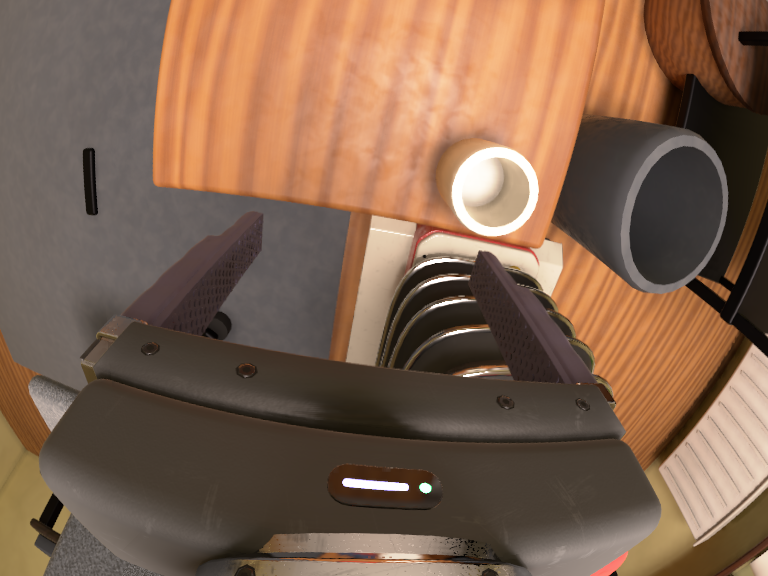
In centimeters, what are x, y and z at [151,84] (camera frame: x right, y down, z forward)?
(-62.6, -54.8, 69.8)

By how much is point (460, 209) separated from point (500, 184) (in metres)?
0.112

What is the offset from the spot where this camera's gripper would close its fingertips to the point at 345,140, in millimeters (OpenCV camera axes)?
(-39, -157, 198)

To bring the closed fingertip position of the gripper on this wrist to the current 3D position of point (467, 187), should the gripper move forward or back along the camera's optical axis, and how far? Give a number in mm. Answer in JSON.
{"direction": "forward", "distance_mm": 219}

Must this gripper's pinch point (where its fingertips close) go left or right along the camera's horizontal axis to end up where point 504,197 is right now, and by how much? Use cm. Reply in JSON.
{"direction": "right", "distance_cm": 15.7}

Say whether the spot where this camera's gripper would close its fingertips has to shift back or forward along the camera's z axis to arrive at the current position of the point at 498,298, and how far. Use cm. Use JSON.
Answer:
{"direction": "back", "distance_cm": 3.6}

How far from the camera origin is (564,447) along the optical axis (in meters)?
0.065

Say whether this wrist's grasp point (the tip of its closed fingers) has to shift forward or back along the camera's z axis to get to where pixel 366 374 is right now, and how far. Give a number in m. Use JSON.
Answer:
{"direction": "back", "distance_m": 0.130}

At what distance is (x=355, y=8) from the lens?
326mm

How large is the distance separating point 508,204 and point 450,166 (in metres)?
0.088

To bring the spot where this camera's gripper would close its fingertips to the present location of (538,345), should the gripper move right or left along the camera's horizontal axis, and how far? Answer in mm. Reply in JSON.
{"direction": "right", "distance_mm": 68}

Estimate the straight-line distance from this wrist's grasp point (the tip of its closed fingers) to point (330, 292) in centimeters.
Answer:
81.4

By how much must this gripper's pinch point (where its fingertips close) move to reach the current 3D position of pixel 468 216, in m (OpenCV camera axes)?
(0.096, -0.051, 0.150)

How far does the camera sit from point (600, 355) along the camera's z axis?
118.2 cm

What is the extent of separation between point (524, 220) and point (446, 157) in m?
0.117

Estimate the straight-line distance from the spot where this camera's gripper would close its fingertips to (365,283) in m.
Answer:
0.636

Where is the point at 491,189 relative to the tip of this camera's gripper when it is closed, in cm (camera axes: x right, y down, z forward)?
(14.6, -10.3, 22.0)

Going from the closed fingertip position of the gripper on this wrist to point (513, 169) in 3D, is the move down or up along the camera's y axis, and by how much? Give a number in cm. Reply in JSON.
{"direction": "up", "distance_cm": 11.2}

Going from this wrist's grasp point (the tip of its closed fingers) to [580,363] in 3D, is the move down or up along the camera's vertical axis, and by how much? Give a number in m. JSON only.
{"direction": "down", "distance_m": 0.051}

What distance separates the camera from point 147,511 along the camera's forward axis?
0.123 feet
